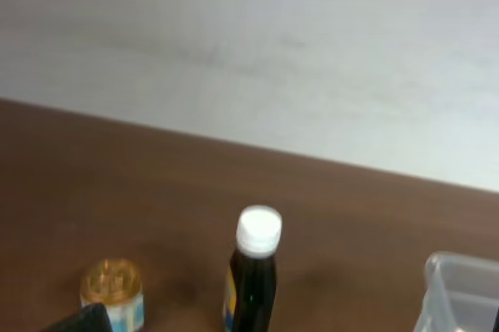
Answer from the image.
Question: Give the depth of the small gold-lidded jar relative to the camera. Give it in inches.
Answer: 10.7 inches

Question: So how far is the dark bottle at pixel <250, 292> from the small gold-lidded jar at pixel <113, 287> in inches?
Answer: 3.7 inches

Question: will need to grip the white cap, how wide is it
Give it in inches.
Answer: 1.1 inches

